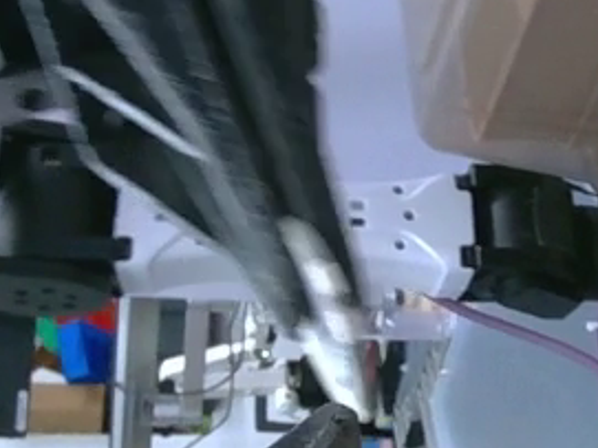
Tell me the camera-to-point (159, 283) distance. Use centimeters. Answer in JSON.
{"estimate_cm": 53.9}
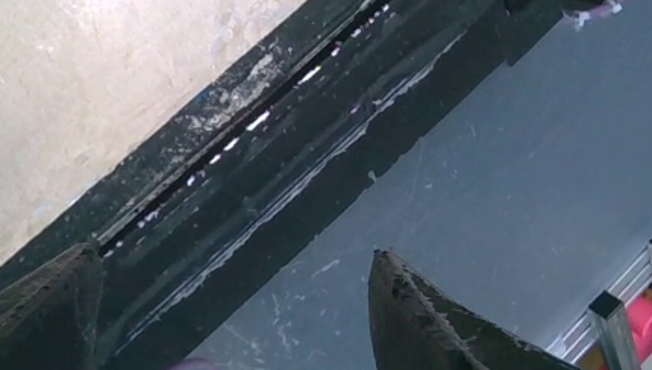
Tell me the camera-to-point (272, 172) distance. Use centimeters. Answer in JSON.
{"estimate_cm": 43.9}
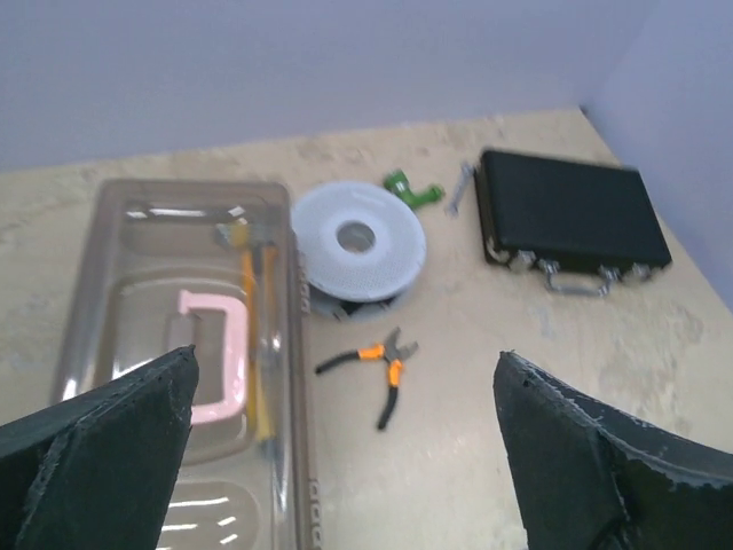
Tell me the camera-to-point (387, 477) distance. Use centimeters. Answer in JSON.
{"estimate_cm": 59.0}
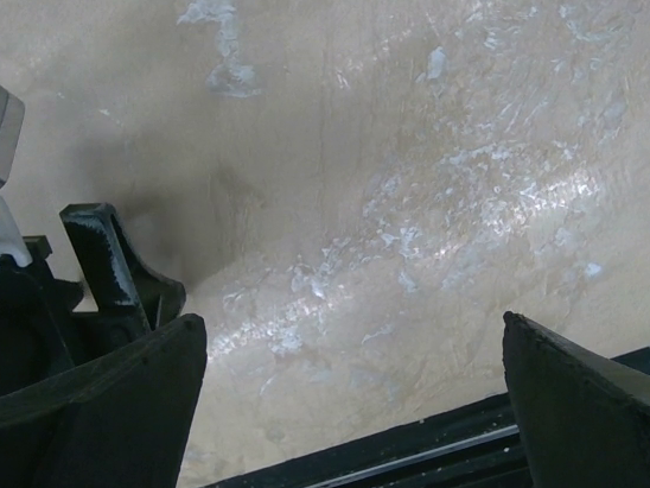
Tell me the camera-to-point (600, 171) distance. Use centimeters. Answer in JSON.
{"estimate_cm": 27.2}
